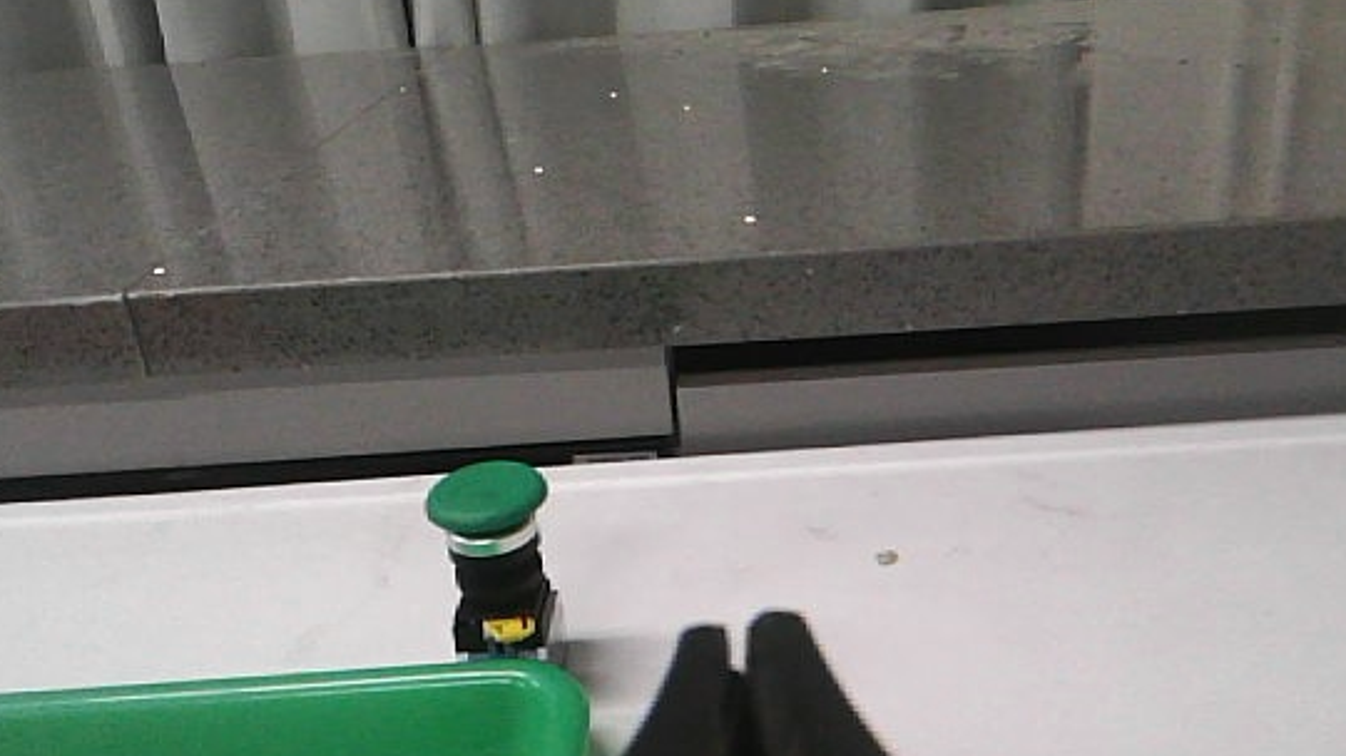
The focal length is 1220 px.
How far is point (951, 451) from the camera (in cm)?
55.4
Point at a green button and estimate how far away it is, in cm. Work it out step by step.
Pixel: (486, 498)
Endpoints: (429, 498), (543, 498)
Size in pixels = 543 − 429 = 114 px
Real size ≈ 3.7 cm
Depth = focal length × real size ÷ size in pixels = 1220 × 3.7 ÷ 114 = 39.6 cm
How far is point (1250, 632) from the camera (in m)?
0.426
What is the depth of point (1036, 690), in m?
0.406
